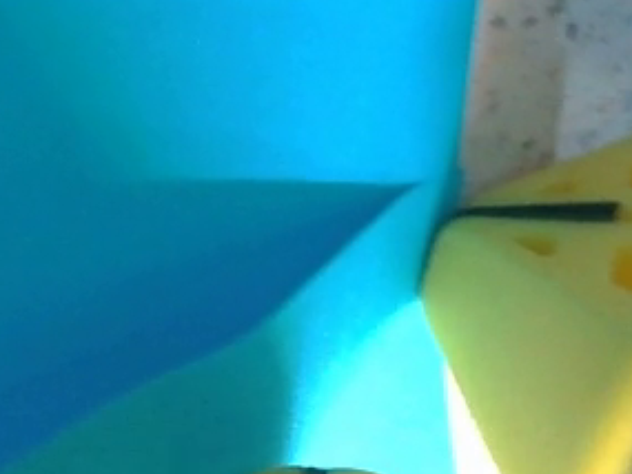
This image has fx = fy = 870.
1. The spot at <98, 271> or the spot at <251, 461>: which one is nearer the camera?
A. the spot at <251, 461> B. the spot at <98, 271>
B. the spot at <98, 271>
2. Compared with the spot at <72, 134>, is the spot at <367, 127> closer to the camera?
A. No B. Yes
A. No
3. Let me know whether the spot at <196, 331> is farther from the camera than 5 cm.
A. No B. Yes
B. Yes
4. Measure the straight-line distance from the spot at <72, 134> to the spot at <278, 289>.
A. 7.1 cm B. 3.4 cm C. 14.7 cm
B. 3.4 cm
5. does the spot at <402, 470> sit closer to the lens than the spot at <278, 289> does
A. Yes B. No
B. No
